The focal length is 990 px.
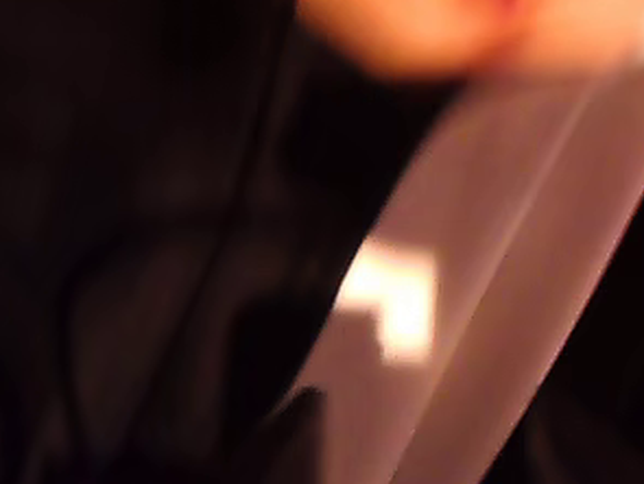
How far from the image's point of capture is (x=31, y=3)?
24.3 cm

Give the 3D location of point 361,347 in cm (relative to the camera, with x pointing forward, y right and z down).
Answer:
(19.2, 0.8, 2.0)

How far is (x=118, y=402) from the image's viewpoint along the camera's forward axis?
22.0 cm

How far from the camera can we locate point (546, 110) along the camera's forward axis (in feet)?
0.606

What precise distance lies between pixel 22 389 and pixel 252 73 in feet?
0.285

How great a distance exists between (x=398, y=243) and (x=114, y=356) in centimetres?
7.1

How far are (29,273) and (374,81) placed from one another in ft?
0.295

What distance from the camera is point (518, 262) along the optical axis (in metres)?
0.183

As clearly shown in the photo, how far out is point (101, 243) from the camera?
0.746ft

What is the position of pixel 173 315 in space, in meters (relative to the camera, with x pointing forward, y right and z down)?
(0.219, -0.032, 0.016)

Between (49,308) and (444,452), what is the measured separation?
9.8cm

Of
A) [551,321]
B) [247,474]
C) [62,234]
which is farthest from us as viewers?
[62,234]

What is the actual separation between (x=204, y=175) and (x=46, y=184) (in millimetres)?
39

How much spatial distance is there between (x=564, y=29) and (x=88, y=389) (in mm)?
129

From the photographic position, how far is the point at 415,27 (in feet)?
0.704

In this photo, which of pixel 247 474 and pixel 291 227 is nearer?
pixel 247 474

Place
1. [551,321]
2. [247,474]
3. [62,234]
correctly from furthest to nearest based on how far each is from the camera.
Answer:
[62,234] → [551,321] → [247,474]

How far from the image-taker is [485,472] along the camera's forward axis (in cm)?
18.3

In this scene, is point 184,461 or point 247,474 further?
point 184,461

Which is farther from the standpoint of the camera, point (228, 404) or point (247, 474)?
point (228, 404)

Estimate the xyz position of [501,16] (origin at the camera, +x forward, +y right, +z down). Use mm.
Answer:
(209, 38, -49)

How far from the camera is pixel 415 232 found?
19.2 centimetres

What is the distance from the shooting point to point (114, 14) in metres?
0.235
